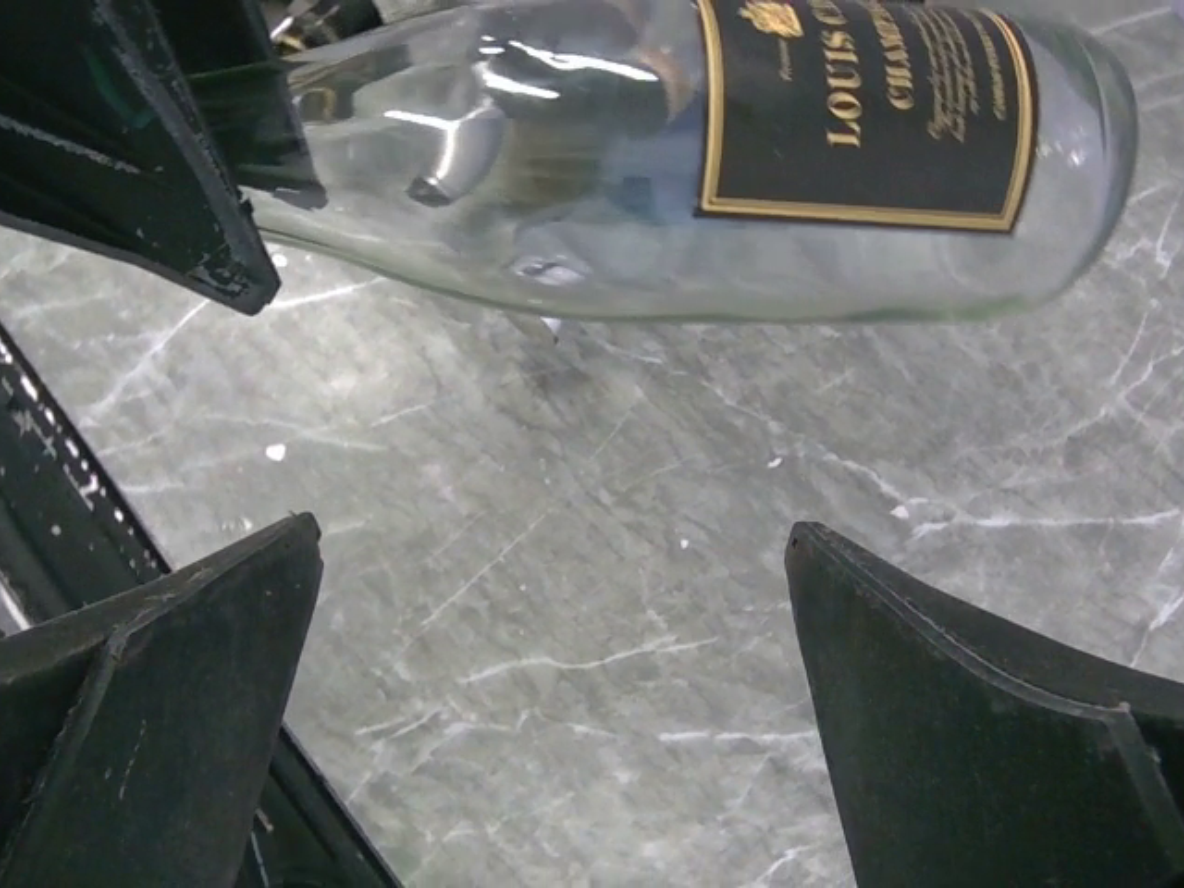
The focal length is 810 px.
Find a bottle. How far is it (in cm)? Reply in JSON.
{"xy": [790, 161], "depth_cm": 18.1}
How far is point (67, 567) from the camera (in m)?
0.39
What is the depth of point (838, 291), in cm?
20.0
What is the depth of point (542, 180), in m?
0.18
